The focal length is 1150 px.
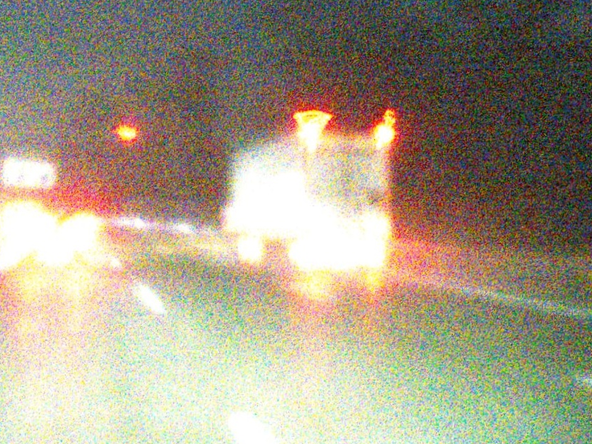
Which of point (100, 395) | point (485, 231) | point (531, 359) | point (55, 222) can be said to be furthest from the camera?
point (485, 231)

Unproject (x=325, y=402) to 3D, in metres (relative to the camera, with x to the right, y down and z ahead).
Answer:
(0.25, 1.48, 10.01)

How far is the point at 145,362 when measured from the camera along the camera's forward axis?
40.2 feet

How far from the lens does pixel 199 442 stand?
7.92 meters

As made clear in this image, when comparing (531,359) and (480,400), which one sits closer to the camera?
(480,400)

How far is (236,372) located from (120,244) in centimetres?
2051

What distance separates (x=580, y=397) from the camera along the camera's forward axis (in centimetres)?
1046

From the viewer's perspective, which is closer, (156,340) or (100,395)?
(100,395)

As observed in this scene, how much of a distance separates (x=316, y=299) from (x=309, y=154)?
3.88 m

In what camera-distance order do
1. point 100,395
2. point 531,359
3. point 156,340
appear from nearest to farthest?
point 100,395, point 531,359, point 156,340

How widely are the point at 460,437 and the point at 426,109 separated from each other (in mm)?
24800

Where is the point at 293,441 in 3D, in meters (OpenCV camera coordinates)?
(-0.02, 1.46, 8.11)

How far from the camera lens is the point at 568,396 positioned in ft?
35.0

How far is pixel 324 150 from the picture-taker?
32414 millimetres

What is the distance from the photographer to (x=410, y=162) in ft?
108

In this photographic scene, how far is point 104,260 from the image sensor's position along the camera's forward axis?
31.5 m

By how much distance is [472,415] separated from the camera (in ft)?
31.2

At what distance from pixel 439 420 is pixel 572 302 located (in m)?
13.5

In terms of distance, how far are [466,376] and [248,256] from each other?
104 ft

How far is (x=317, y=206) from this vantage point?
32449 mm

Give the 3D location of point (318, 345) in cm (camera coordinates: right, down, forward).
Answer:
(26, 141, 1395)

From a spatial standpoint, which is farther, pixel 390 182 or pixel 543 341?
pixel 390 182

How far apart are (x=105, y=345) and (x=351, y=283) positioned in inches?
744
